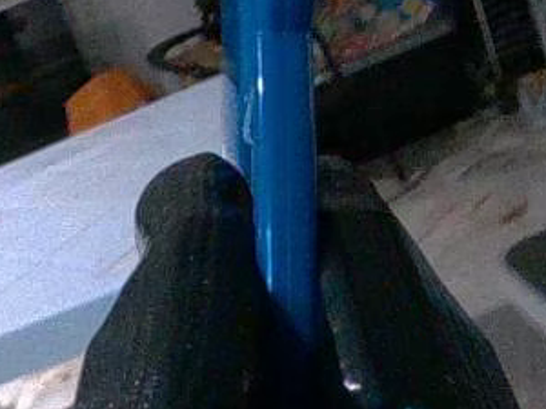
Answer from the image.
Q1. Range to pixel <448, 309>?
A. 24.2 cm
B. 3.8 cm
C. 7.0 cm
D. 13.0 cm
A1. C.

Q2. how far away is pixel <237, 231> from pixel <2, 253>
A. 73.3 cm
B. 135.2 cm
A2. A.

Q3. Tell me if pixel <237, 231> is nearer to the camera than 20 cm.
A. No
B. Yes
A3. B.

